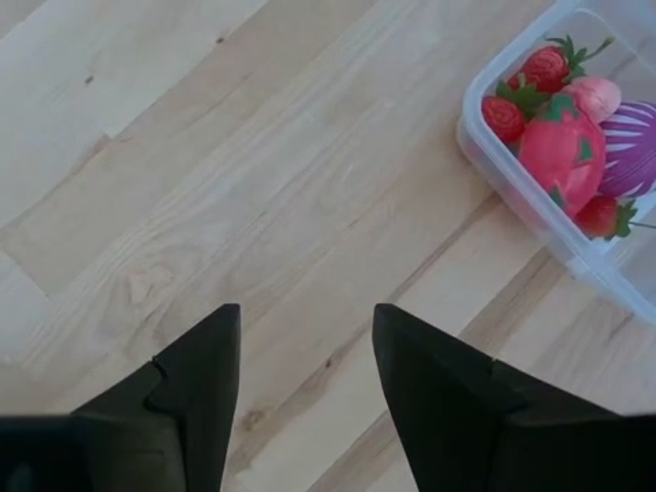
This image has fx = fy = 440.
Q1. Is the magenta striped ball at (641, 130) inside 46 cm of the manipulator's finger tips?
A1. Yes

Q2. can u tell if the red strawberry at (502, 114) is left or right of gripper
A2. Right

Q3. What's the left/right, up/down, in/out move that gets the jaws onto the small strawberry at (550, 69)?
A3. 15 cm right / 7 cm up / 18 cm forward

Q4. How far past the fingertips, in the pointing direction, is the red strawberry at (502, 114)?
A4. Approximately 17 cm

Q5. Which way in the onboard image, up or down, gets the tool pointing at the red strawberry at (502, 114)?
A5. Up

